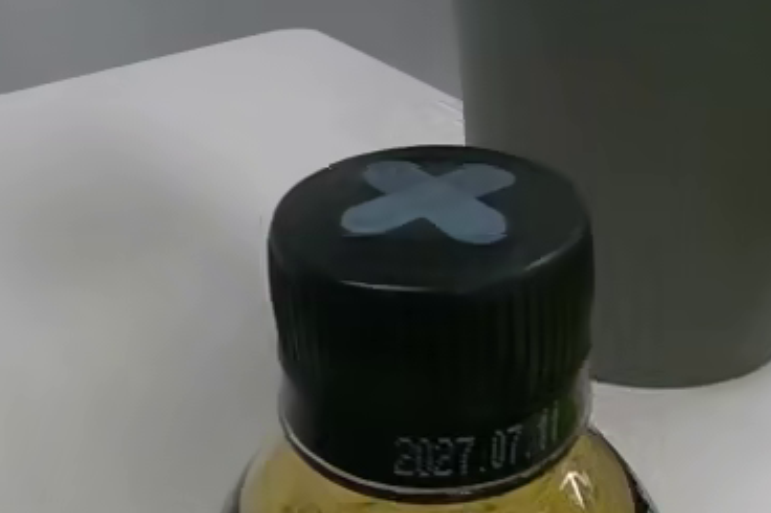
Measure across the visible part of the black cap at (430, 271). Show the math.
True size ≈ 3.3 cm
Opposite edges: (430, 147), (430, 488)
Size in pixels = 488 - 147 = 341 px
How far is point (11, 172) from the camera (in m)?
0.606
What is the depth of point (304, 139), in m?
0.615
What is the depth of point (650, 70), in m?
0.273
